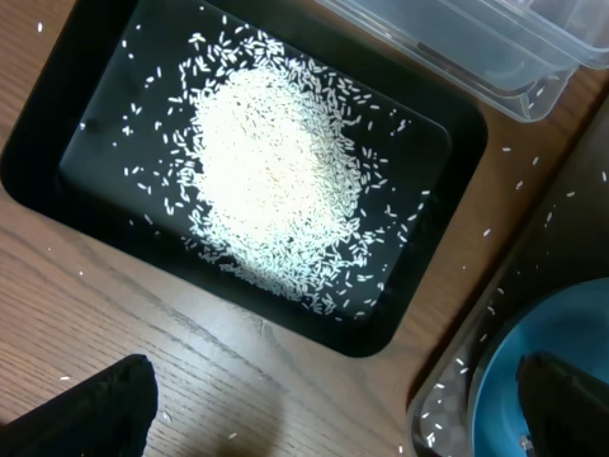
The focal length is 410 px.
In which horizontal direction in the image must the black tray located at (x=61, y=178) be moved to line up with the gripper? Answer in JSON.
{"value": "right"}

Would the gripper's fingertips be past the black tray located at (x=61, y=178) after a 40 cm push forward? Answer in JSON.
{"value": true}

